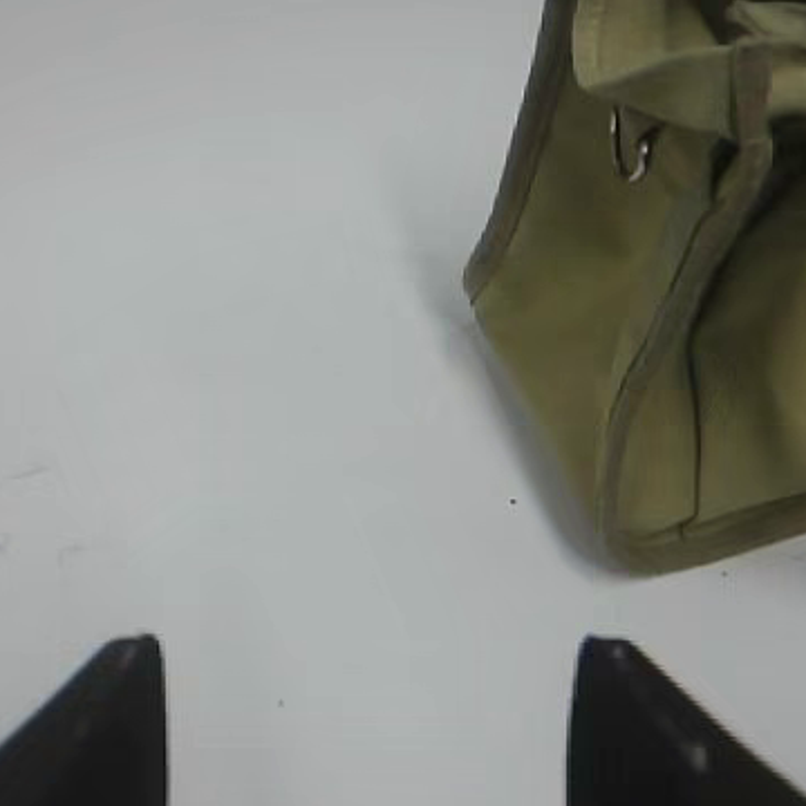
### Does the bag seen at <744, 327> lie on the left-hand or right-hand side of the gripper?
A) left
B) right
B)

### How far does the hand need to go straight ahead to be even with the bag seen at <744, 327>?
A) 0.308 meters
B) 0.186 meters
B)

